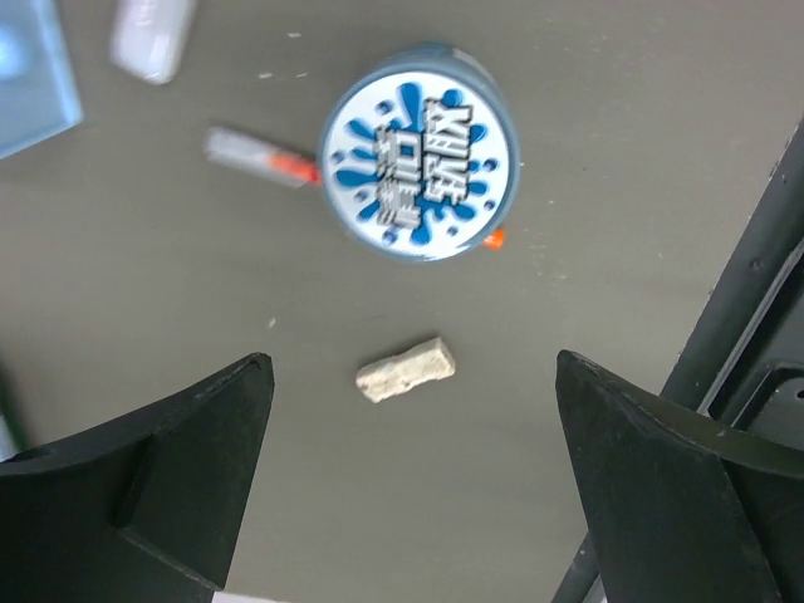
Measured along the approach axis, the fingertips are short of the blue bin located at <40, 106> by 11.2 cm.
To grasp the blue bin located at <40, 106>, the jaws have to slide left.
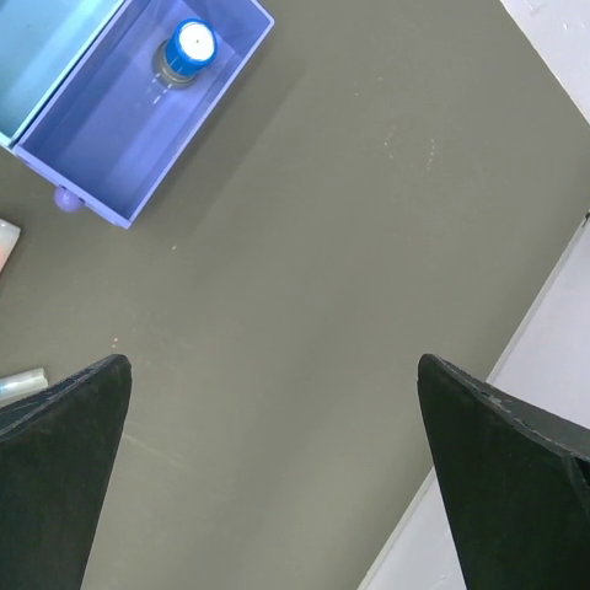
Measured along the approach axis, the fingertips are short of the purple-blue bin located at <108, 135> by 23.2 cm.
To grasp the purple-blue bin located at <108, 135>, the jaws have to slide left.
